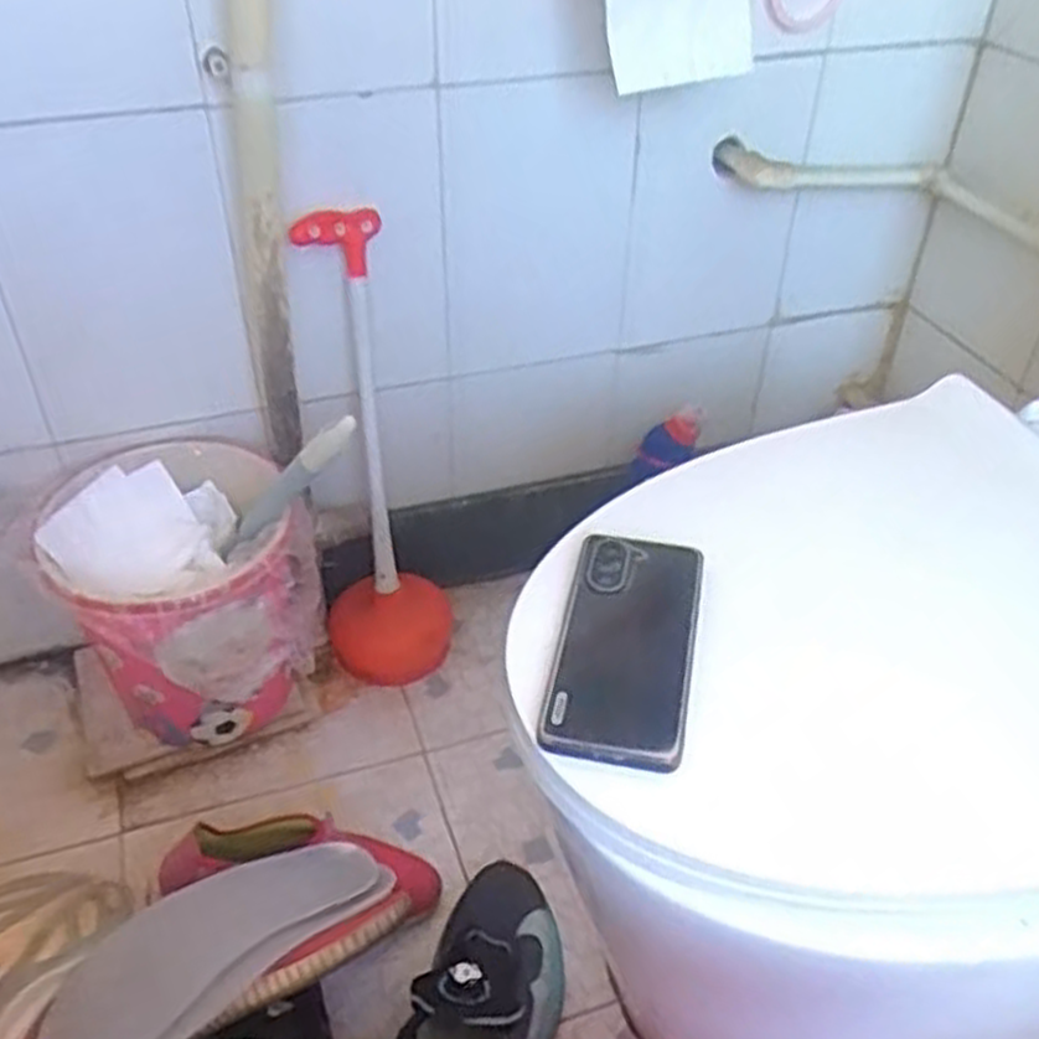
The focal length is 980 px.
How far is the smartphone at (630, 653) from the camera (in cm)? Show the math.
Edge pixels: (642, 540), (606, 764)
True size across the line of sight ≈ 12.9 cm
Size in pixels = √((642 − 606)² + (764 − 540)²) = 227 px
Depth = focal length × true size ÷ size in pixels = 980 × 12.9 ÷ 227 = 55.7 cm
